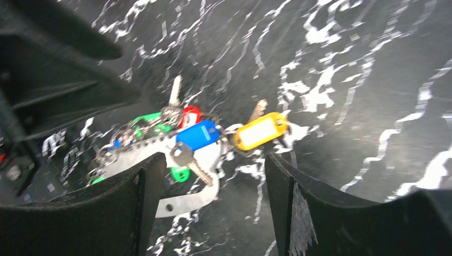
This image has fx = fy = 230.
Q1. Which of the yellow key seen at (267, 127) or the silver key seen at (184, 159) does not have the other one to its left, from the camera's view?
A1. The silver key

Q2. Suppose the yellow key seen at (267, 127) were carried across to the other side of the gripper. Would the gripper then be to the left of it, as the camera sees it?
A2. No

